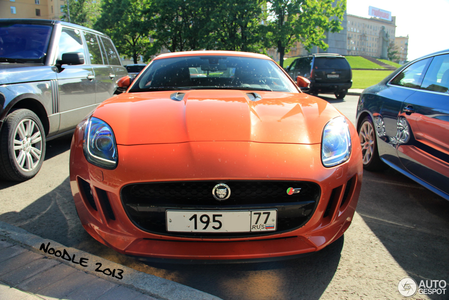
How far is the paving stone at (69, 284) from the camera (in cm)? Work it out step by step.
Edge pixels: (36, 293), (91, 295)
Physical size ~ 28.9 cm
Apparent size = sqrt((91 - 36)**2 + (295 - 293)**2) = 55 px
Focal length ~ 350 px
Distance from the camera = focal length * physical size / apparent size = 350 * 28.9 / 55 = 183.9 cm
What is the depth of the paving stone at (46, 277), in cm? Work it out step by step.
Edge pixels: (21, 290), (75, 268)
Physical size ~ 31.3 cm
Apparent size = sqrt((75 - 21)**2 + (290 - 268)**2) = 58 px
Distance from the camera = focal length * physical size / apparent size = 350 * 31.3 / 58 = 188.9 cm
